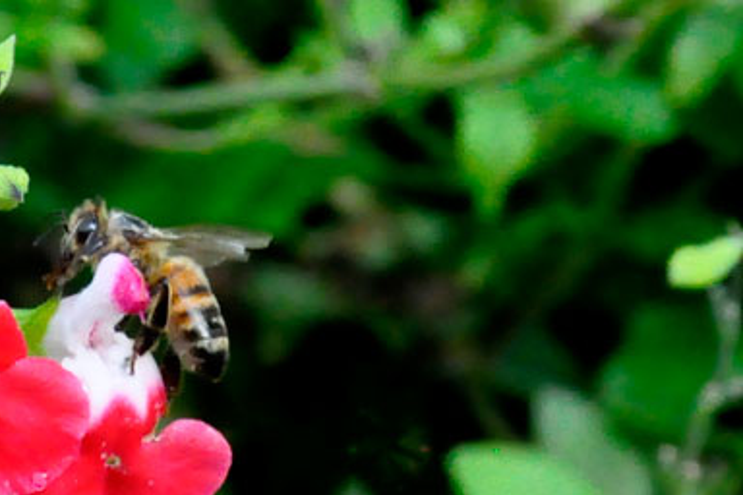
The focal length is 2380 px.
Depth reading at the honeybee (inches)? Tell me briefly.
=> Looks like 6.7 inches.
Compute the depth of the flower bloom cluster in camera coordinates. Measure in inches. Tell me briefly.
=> The camera is 5.8 inches from the flower bloom cluster.
